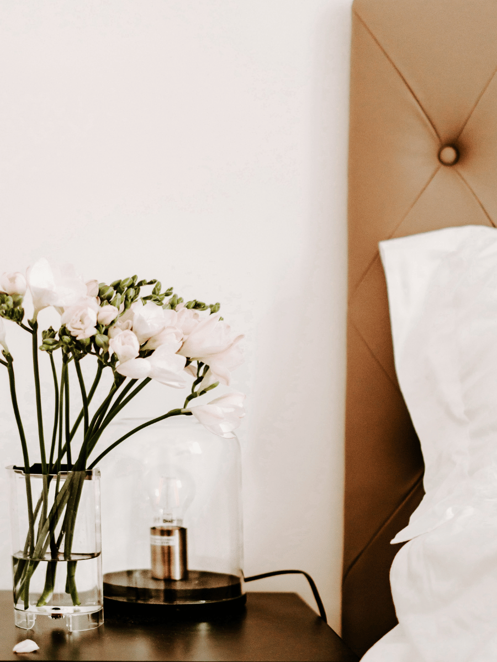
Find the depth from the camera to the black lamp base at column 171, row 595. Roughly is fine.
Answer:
44 inches
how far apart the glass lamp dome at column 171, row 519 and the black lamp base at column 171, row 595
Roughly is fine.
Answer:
4 inches
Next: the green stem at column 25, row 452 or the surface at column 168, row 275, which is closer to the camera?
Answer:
the green stem at column 25, row 452
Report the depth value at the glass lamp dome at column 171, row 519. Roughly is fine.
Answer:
46 inches
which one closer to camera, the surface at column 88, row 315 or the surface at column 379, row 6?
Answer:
the surface at column 88, row 315
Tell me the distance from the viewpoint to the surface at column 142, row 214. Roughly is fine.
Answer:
54 inches
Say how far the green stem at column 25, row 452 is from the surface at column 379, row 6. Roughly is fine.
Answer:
32 inches
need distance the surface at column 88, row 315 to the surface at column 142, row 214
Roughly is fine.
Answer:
16 inches
